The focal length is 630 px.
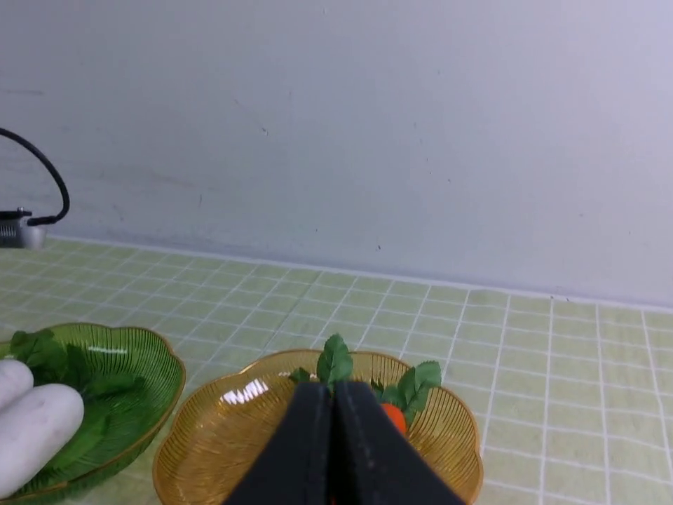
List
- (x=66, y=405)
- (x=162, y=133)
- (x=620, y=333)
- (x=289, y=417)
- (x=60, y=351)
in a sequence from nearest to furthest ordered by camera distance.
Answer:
(x=289, y=417) < (x=66, y=405) < (x=60, y=351) < (x=620, y=333) < (x=162, y=133)

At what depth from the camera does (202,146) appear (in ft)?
2.868

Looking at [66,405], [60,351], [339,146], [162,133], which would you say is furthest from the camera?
[162,133]

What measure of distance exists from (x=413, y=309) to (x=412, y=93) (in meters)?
0.255

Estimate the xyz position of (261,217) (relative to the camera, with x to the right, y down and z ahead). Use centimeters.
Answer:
(-10.5, -5.0, 89.1)

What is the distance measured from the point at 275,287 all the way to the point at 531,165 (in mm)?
347

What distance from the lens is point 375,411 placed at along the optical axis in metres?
0.101

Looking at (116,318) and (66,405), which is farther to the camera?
(116,318)

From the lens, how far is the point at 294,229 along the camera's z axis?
0.882 meters

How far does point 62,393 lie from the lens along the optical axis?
550 mm

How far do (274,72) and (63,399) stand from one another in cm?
46.1

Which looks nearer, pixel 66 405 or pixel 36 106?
pixel 66 405

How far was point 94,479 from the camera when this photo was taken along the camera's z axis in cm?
49.0

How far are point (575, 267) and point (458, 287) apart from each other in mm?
140

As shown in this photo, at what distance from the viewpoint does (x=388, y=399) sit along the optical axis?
21.87 inches

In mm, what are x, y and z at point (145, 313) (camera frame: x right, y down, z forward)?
(-234, 75, 772)

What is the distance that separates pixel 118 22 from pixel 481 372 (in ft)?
2.079

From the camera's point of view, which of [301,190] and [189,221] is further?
[189,221]

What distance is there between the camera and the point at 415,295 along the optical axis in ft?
2.628

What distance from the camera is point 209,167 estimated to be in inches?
34.80

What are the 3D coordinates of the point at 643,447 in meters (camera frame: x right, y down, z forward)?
(0.258, 0.165, 0.546)

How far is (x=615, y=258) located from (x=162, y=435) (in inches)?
21.36

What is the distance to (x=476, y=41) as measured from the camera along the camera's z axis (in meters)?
0.706
